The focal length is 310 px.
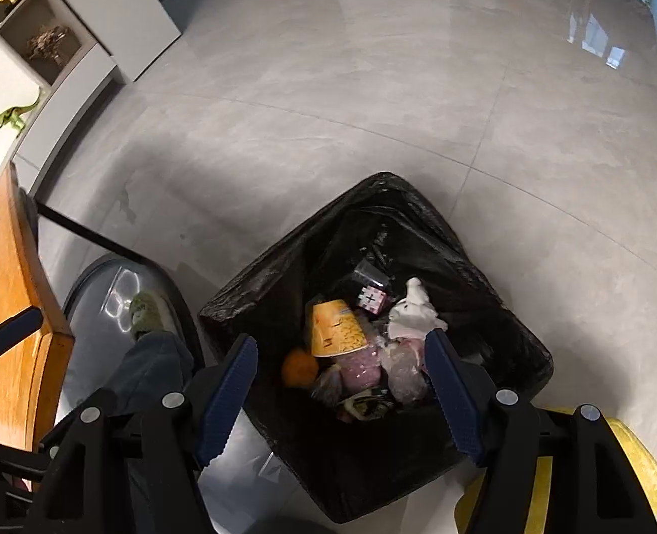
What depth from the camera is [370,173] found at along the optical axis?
1.972ft

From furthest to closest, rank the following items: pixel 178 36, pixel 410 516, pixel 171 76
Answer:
pixel 178 36 → pixel 171 76 → pixel 410 516

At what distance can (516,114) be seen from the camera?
555 mm

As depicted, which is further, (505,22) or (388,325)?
(505,22)

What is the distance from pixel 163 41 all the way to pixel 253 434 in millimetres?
1711

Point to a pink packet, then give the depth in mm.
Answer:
(362, 366), 456 mm

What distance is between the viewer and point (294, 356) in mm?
476

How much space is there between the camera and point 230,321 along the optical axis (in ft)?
1.211

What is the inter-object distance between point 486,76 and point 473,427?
83.8cm

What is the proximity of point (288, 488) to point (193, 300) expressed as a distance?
439 millimetres

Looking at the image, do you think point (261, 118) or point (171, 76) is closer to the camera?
point (261, 118)

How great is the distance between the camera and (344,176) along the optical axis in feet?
2.017

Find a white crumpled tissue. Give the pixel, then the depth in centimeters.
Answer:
(415, 307), 44.8 centimeters

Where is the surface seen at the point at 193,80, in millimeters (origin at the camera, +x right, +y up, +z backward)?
(-511, 682, -910)

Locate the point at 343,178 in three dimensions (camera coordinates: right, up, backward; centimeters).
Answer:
(3.0, 18.2, -61.4)

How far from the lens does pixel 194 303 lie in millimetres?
631

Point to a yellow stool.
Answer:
[641, 462]

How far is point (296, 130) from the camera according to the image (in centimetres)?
68.8

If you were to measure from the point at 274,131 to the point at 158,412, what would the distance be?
2.442ft

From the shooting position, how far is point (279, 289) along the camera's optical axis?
40.0cm

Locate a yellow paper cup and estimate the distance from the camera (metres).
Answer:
(336,330), 0.437 metres
